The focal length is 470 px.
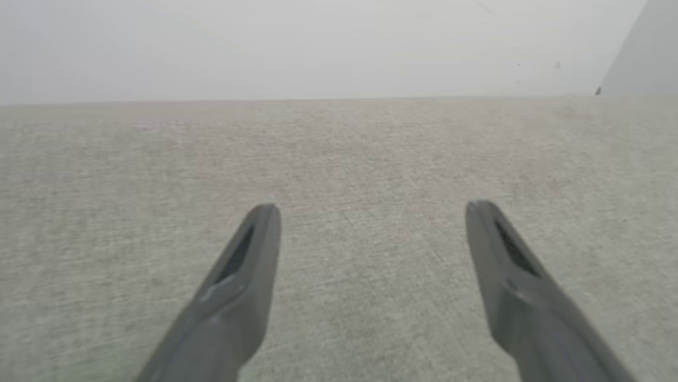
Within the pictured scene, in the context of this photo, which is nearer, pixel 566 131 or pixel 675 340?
pixel 675 340

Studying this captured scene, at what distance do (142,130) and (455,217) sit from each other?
15.5cm

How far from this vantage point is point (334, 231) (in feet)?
0.618

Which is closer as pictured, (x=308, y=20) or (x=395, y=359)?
(x=395, y=359)

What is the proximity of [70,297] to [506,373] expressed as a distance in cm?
13.9

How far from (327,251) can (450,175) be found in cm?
8.3

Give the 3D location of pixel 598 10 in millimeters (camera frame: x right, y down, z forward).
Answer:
(328, -227, 540)

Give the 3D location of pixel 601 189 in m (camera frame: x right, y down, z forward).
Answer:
(0.141, -0.001, 0.240)

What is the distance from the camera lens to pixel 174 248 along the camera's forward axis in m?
0.172

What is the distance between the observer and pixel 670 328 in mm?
171

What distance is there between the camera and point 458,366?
0.149 meters

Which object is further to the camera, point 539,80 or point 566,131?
point 539,80

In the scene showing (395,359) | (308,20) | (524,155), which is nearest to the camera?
(395,359)

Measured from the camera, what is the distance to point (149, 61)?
0.380 metres

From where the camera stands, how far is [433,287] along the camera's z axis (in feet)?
0.565

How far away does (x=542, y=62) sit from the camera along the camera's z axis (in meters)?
0.562

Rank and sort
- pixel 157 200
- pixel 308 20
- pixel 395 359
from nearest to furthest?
pixel 395 359 < pixel 157 200 < pixel 308 20

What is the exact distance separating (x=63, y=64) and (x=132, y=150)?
20.1 cm

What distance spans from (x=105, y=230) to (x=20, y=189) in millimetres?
44

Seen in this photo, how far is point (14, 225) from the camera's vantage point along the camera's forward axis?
172 millimetres

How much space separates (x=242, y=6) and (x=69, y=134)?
20.9 cm

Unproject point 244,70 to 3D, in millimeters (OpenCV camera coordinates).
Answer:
(-86, -110, 418)

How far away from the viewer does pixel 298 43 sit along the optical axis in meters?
0.421
